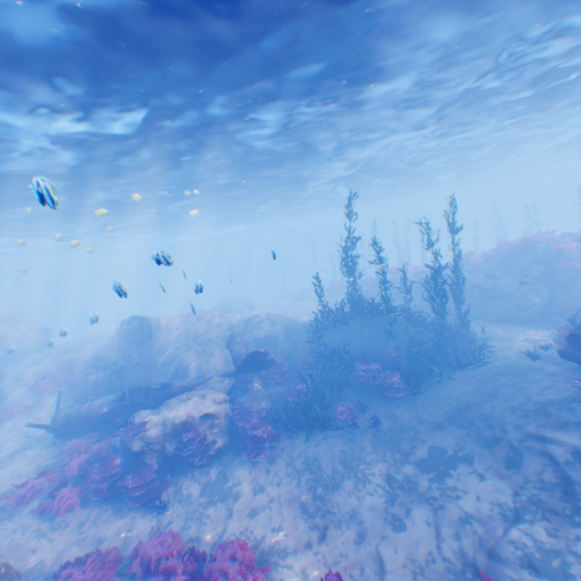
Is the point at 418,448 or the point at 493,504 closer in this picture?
the point at 493,504

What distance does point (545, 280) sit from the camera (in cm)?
1738

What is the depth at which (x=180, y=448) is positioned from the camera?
36.5 feet

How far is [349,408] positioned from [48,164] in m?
18.8

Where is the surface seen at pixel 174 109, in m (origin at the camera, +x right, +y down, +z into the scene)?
(-4.70, -7.35, 11.80)

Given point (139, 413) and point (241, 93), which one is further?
point (139, 413)

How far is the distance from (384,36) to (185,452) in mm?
16272

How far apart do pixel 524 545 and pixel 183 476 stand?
411 inches

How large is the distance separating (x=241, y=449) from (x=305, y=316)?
13.4 metres

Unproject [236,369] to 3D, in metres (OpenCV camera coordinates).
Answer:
(-2.69, 3.92, 14.48)

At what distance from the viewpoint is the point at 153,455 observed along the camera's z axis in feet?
36.6

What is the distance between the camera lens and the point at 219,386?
1398 cm

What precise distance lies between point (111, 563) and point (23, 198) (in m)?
21.7

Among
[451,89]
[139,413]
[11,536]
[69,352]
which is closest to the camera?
[11,536]

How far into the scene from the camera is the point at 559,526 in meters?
5.81

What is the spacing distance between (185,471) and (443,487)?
9.08m

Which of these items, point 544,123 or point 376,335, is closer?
point 376,335

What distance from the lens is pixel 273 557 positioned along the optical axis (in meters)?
7.58

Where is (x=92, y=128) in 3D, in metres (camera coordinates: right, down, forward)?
(-8.30, -6.78, 12.15)

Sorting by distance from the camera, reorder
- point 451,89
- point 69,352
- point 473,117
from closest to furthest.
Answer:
point 451,89, point 473,117, point 69,352

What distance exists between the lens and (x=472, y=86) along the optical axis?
14.3 metres

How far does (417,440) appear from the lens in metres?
9.77

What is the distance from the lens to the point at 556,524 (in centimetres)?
588
